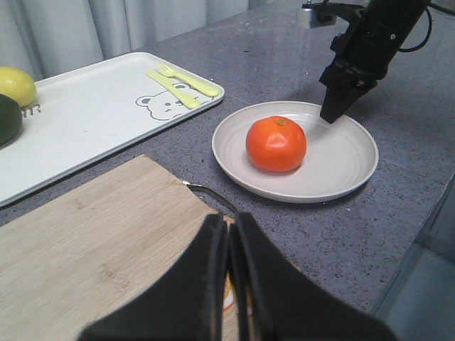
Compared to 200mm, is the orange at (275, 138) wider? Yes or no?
no
